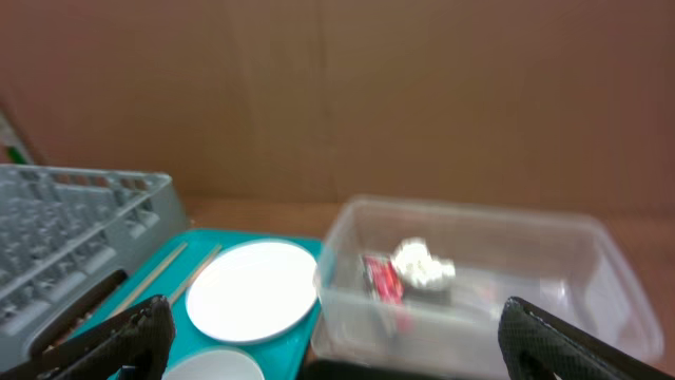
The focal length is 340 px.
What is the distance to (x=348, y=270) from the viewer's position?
47.6 centimetres

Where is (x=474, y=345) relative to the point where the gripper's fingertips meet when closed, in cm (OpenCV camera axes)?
(13.6, 11.8, 23.6)

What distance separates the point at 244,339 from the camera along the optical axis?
0.413 metres

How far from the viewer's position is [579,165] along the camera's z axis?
1.881ft

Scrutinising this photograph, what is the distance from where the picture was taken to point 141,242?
0.566 metres

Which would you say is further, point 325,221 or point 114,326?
point 325,221

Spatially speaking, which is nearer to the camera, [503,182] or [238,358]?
[238,358]

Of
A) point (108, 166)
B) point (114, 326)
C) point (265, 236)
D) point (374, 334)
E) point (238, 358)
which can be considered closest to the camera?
point (114, 326)

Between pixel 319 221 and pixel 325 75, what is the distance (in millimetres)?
264

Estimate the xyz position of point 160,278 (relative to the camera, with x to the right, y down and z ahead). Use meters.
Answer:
(-0.274, 0.141, 0.536)

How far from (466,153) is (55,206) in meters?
0.821

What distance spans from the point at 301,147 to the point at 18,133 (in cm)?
70.7

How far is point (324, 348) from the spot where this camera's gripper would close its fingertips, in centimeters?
34.6

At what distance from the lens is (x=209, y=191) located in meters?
0.768

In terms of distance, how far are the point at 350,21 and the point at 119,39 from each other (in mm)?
435

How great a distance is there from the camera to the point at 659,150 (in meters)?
0.537

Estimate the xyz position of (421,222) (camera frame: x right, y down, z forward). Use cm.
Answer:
(12.2, 4.7, 48.1)

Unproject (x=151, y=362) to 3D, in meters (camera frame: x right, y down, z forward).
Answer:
(-0.046, 0.044, 0.085)

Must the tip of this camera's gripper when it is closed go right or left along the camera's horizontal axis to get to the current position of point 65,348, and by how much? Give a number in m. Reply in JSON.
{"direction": "left", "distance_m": 0.050}

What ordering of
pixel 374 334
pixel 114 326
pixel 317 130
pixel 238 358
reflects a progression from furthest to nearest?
pixel 317 130 > pixel 374 334 > pixel 238 358 > pixel 114 326

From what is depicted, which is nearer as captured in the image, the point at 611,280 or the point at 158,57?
the point at 611,280

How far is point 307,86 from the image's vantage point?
0.599 m

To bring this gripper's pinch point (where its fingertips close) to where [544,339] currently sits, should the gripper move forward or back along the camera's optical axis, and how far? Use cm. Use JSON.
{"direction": "back", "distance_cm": 2.0}

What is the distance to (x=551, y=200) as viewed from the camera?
0.614 metres

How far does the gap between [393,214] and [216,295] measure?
276mm

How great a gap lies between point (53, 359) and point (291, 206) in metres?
0.648

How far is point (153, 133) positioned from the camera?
2.360 ft
